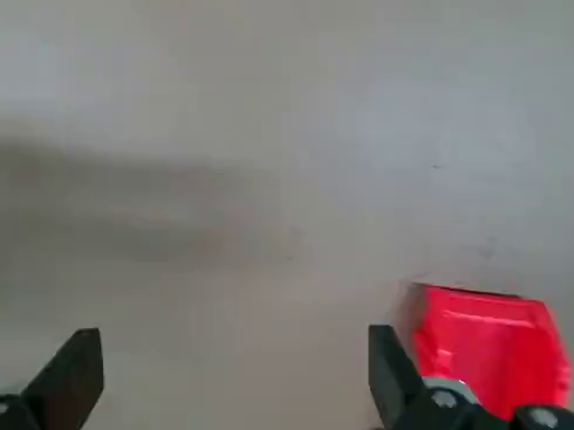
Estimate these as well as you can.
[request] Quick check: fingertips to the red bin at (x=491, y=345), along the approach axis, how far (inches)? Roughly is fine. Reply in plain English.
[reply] Moving straight along its axis, the tool tip reaches the level of the red bin at (x=491, y=345) after 11 in.
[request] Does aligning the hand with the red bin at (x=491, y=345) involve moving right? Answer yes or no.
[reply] Yes.
